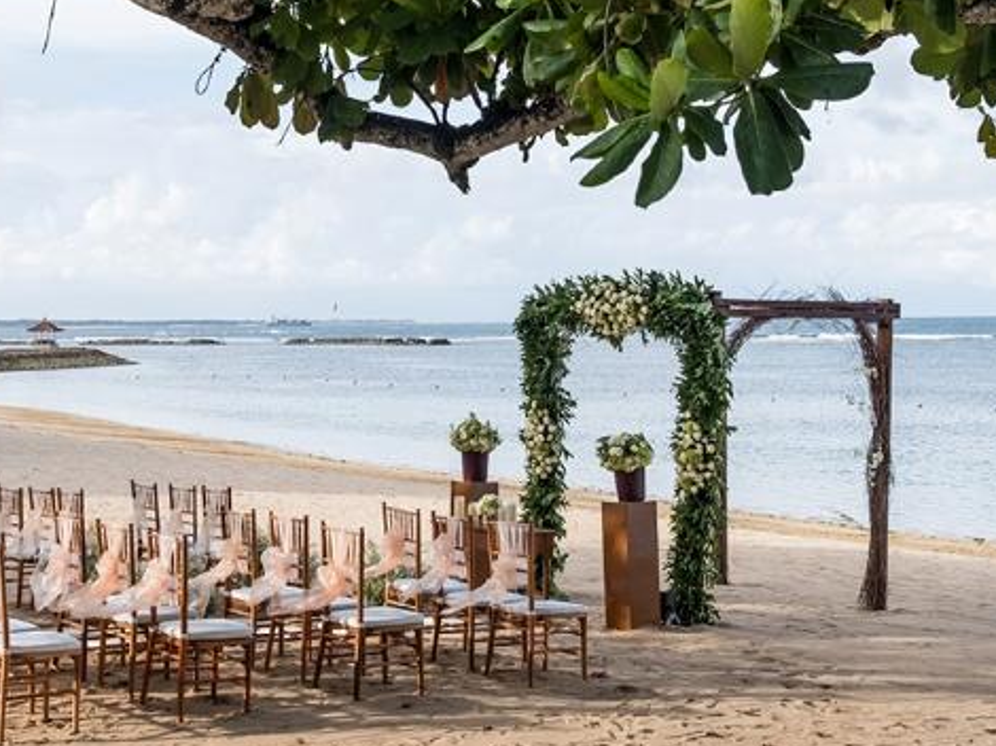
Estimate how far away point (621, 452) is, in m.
10.328
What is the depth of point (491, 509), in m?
10.102
